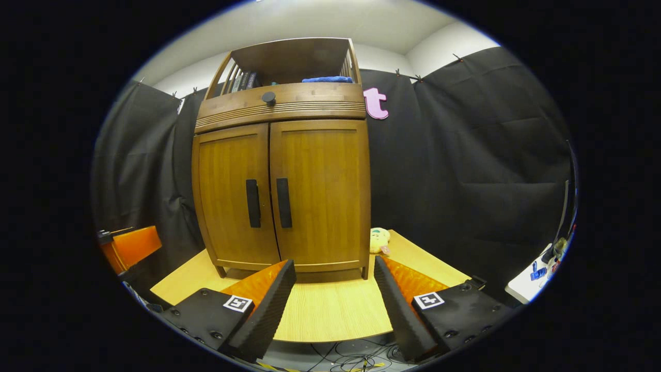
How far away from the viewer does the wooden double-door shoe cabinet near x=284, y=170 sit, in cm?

~44.8 cm

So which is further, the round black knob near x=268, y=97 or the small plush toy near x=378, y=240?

The small plush toy

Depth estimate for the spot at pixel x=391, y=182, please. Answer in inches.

~41.1 in

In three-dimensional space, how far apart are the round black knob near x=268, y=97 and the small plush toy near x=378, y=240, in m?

~0.809 m

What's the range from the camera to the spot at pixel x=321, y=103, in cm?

~43.8 cm

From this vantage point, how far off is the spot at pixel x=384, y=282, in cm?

~10.5 cm

